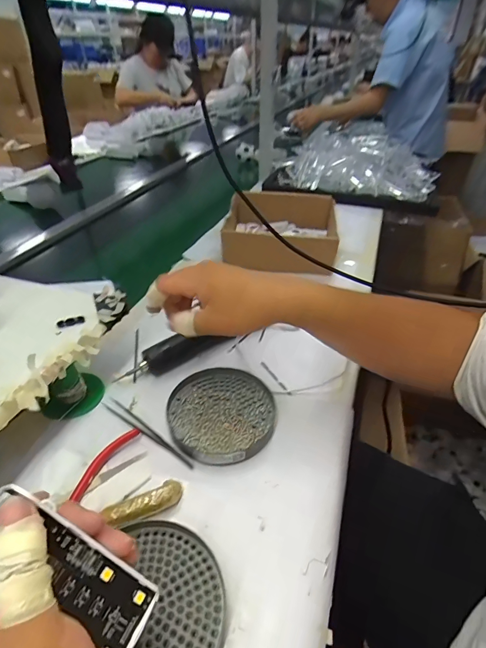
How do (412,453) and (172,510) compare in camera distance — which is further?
(412,453)

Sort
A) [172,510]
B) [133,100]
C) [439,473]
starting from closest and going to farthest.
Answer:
[172,510] < [439,473] < [133,100]

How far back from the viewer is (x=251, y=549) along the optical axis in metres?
0.303

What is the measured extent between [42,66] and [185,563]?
18.47 inches

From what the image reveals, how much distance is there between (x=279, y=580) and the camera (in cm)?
28.6

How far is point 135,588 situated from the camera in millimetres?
210

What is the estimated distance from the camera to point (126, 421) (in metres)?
0.399

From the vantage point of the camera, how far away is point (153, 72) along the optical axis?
2166mm

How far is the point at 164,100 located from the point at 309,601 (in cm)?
241.1

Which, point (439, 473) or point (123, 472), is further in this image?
point (439, 473)

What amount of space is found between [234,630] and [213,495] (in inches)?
3.87

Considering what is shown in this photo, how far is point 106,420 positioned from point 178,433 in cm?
8.4

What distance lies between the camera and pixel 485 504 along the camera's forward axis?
1014 mm

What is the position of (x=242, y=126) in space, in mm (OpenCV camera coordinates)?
(-2, -1153, 2175)

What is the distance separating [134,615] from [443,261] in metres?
1.544

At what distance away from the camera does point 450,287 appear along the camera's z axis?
4.941 ft

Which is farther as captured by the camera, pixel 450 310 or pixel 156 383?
pixel 156 383

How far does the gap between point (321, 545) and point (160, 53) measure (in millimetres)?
2591

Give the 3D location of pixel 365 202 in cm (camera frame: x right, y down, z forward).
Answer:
(30.1, -30.0, 92.1)

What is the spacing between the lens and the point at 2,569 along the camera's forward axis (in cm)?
15.9

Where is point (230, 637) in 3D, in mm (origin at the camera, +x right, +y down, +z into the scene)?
(-8, 217, 258)

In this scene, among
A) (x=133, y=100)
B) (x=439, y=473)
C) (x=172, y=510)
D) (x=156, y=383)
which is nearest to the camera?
(x=172, y=510)

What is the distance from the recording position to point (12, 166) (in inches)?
45.11
